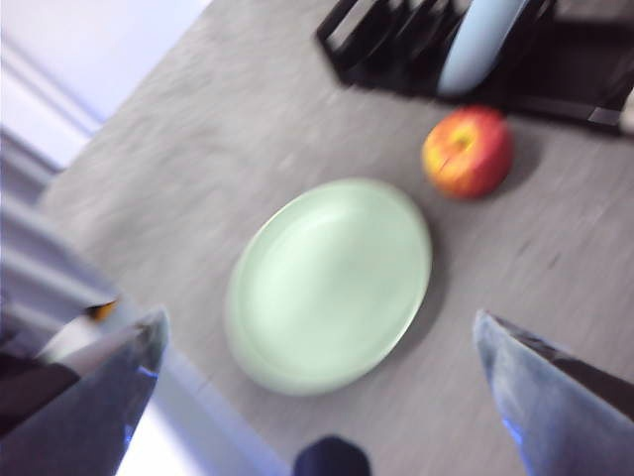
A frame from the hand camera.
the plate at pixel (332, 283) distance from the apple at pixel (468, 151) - 6.8 in.
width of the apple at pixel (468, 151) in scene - 2.9 in.
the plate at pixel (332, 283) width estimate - 9.1 in.
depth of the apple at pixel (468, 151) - 14.3 in.
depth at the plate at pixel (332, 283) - 17.0 in.
